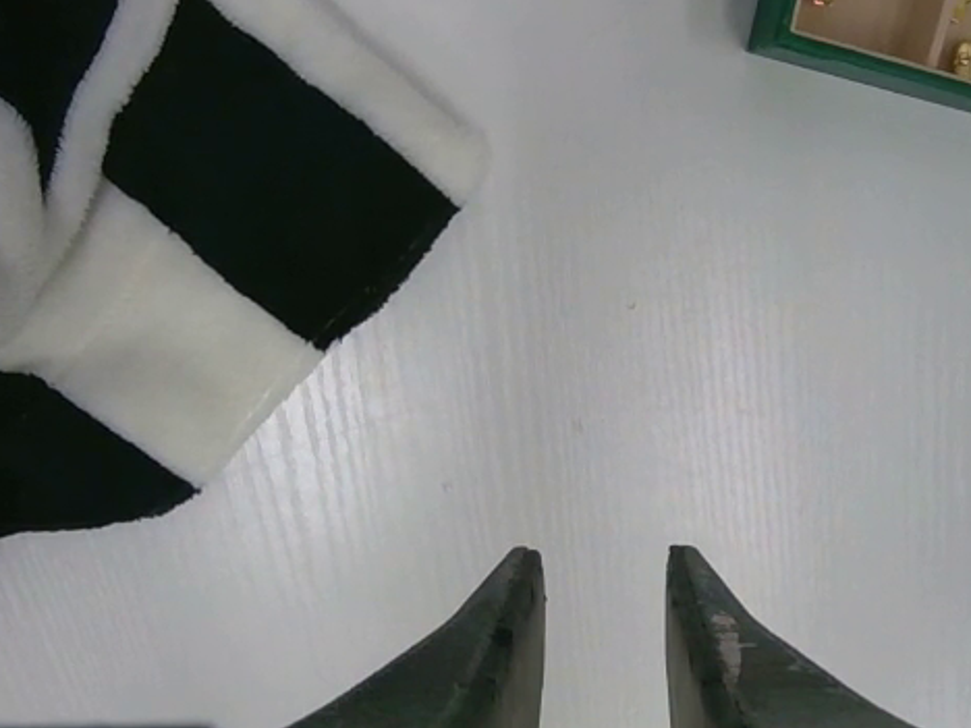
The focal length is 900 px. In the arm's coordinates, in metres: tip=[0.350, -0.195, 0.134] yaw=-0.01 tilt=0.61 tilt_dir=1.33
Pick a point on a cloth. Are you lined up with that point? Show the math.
Cloth: at (96, 177)
Where the gripper would land if it went straight down: (542, 398)
Gap right in the picture ≈ -0.108 m
Gap up in the picture ≈ 0.064 m
Picture right, in the arm's axes = (cos(yaw), sin(yaw)) = (cos(-0.01), sin(-0.01)) = (1.000, -0.010)
Picture up, in the arm's axes = (-sin(yaw), cos(yaw)) = (0.010, 1.000)
Move = gap right × picture right + gap up × picture up = -0.108 × (1.000, -0.010) + 0.064 × (0.010, 1.000) = (-0.107, 0.065) m
Goal = tip + move = (0.350, -0.195) + (-0.107, 0.065) = (0.243, -0.130) m
Length of the move = √((-0.107)² + 0.065²) = 0.125 m
Lined up (within 0.02 m)? 0.125 ≥ 0.02, so no
